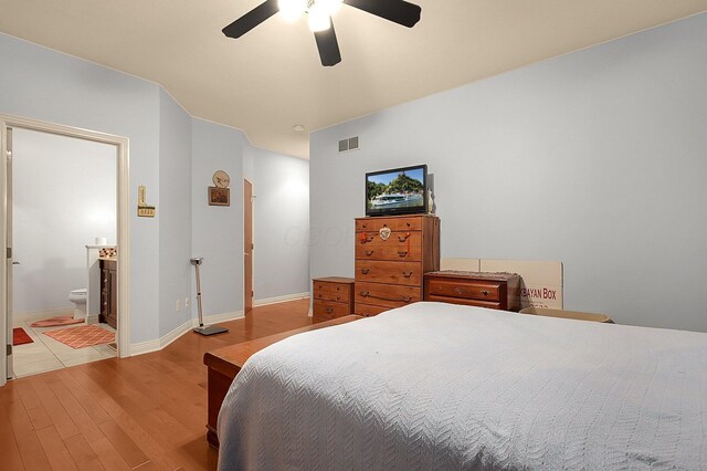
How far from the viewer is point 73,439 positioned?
1.89 m

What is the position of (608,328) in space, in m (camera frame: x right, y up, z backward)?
(1.16, -0.43, -1.53)

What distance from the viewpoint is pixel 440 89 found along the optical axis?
11.8 feet

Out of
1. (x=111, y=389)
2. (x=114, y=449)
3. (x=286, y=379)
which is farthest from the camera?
(x=111, y=389)

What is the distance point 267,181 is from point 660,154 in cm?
515

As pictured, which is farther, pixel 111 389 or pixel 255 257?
pixel 255 257

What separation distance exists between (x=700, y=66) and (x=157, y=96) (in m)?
4.64

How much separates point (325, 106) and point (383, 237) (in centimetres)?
178

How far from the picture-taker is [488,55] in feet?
9.67

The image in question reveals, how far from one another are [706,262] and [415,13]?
2620 mm

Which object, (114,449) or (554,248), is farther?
(554,248)

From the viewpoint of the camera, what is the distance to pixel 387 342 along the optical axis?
1.31m

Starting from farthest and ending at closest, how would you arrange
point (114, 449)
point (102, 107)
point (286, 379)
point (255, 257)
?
point (255, 257)
point (102, 107)
point (114, 449)
point (286, 379)

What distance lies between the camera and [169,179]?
12.4ft

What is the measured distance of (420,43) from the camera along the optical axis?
275cm

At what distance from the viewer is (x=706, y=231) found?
237 centimetres

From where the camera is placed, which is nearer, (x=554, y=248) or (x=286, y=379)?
(x=286, y=379)

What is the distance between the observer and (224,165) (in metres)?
4.75

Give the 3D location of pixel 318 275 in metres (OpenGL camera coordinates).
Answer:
(-0.50, -0.58, -4.82)

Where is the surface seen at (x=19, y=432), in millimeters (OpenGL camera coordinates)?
(-1941, -1145, -1948)

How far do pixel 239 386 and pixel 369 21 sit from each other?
8.24 ft

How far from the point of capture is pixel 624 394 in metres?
0.85

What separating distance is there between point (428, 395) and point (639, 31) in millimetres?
3333
